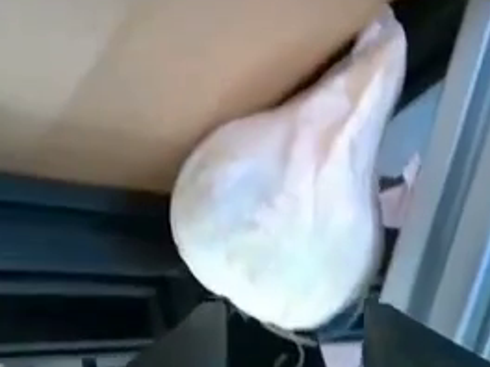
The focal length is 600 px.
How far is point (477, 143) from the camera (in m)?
0.12
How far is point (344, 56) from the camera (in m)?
0.13
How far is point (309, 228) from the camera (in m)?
0.13
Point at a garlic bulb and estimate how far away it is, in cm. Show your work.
Location: (283, 215)
Opposite edges: (269, 112), (379, 266)
Span in the image = √((379 − 269)² + (266 − 112)²) = 189 px
Actual span ≈ 4.1 cm
Distance = focal length × actual span ÷ span in the image = 600 × 4.1 ÷ 189 = 13.0 cm
